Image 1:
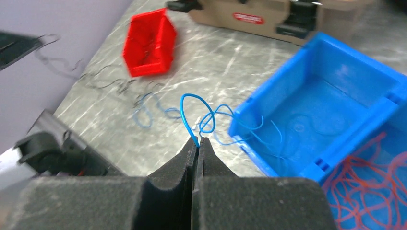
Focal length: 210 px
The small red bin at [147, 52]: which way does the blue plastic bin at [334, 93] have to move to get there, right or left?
left
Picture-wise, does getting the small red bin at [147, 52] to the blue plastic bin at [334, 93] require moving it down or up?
down
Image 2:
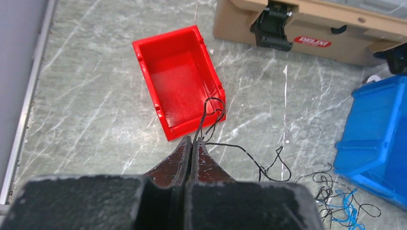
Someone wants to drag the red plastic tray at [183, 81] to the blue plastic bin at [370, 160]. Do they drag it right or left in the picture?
right
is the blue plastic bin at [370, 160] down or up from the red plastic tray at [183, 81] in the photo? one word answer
down
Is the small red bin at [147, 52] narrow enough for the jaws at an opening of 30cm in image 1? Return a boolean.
true
